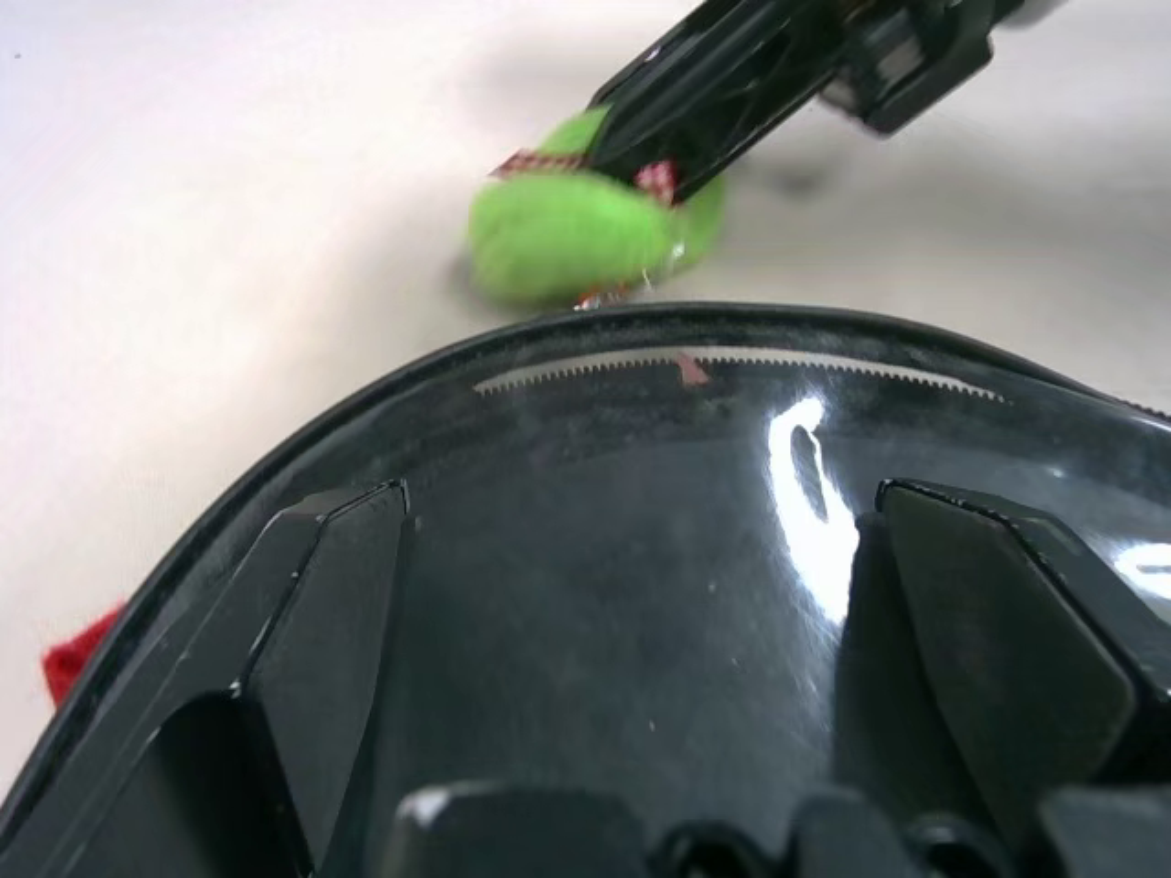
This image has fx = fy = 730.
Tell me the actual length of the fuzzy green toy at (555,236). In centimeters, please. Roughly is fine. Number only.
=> 6
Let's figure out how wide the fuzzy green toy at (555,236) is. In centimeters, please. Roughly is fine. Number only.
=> 2
